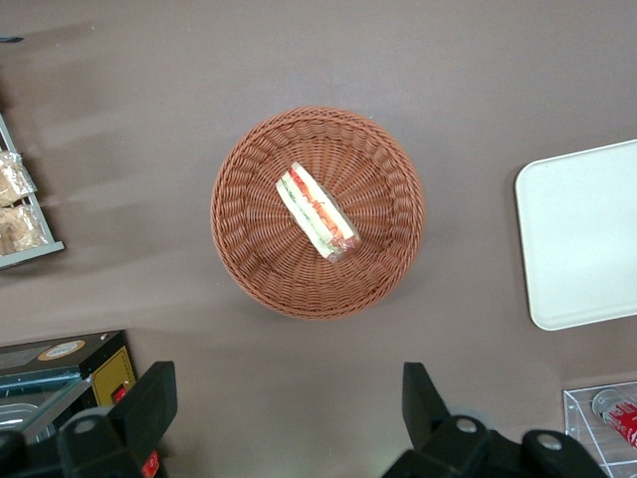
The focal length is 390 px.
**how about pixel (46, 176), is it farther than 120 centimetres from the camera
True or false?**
False

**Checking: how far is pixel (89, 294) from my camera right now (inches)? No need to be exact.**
25 inches

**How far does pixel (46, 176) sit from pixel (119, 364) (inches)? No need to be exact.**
12 inches

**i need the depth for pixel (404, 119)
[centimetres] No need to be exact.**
55 centimetres

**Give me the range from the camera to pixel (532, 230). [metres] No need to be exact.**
0.58 metres

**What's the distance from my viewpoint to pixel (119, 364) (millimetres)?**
607 millimetres

